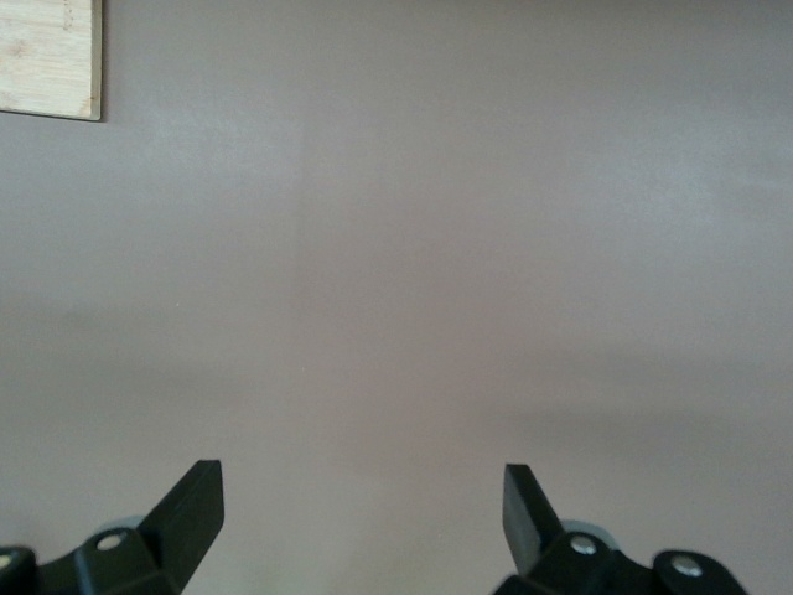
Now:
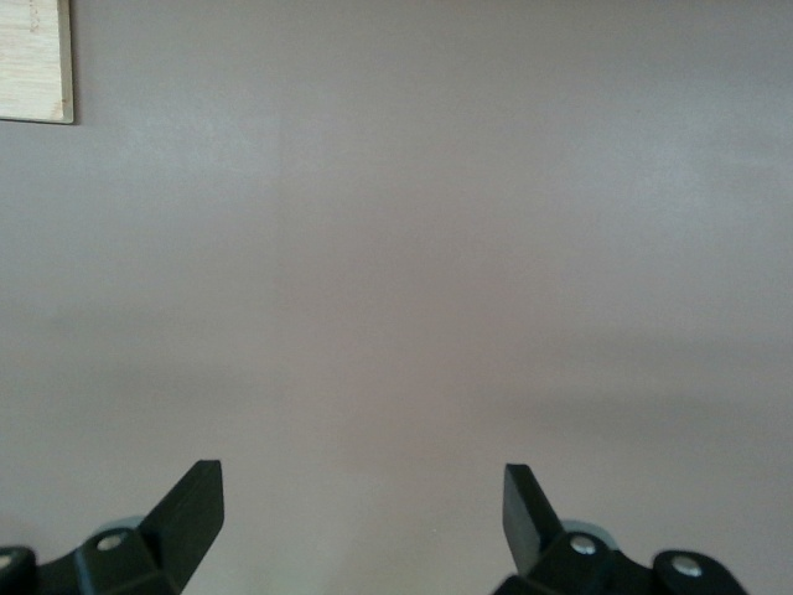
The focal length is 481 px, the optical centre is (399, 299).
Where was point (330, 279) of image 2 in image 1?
[346, 283]
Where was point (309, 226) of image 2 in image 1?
[327, 230]
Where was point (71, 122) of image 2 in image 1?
[98, 119]
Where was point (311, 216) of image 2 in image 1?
[330, 220]
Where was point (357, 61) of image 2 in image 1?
[382, 71]
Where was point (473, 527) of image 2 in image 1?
[477, 534]
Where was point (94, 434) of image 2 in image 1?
[103, 428]
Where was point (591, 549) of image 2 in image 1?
on the gripper
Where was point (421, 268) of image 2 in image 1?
[437, 275]
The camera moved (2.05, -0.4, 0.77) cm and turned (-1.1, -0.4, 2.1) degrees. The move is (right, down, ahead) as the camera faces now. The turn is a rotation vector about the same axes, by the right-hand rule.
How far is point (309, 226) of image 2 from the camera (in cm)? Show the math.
In image 1: (327, 230)
Lens distortion: small
Corrected for the turn = (327, 230) rotated by (1.1, 0.4, -2.1) degrees = (328, 223)
Disparity in x = 328 - 309 = 19 px
Pixels from centre = 328 - 399 = -71 px
Depth = (focal length · move right - pixels from centre · move ahead) / disparity = (481 · 2.05 - (-71) · 0.77) / 19 = (986.05 - (-54.67)) / 19 = 1040.72 / 19 = 54.8 cm
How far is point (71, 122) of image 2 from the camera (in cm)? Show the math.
In image 1: (98, 119)
Lens distortion: small
Corrected for the turn = (98, 119) rotated by (1.1, 0.4, -2.1) degrees = (94, 120)
Disparity in x = 94 - 71 = 23 px
Pixels from centre = 94 - 399 = -305 px
Depth = (focal length · move right - pixels from centre · move ahead) / disparity = (481 · 2.05 - (-305) · 0.77) / 23 = (986.05 - (-234.85)) / 23 = 1220.9 / 23 = 53.1 cm
